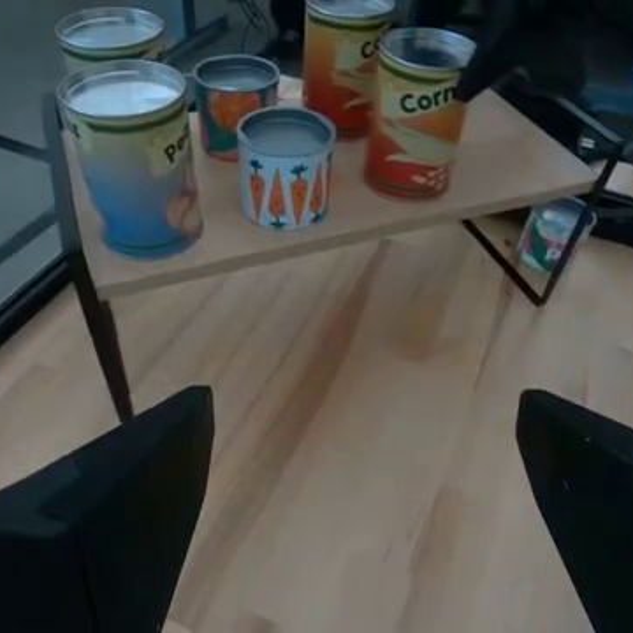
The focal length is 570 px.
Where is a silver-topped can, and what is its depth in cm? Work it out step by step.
Position in the image: (108, 34)
Endpoints: (60, 43), (164, 28)
Size in the image = √((164 − 60)² + (43 − 28)²) = 105 px
Actual size ≈ 6.5 cm
Depth = focal length × actual size / size in the image = 570 × 6.5 / 105 = 35.3 cm
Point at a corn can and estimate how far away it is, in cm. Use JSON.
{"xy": [343, 46], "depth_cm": 41.8}
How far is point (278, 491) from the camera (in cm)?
42.0
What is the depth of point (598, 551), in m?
0.082
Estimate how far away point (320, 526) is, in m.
0.403
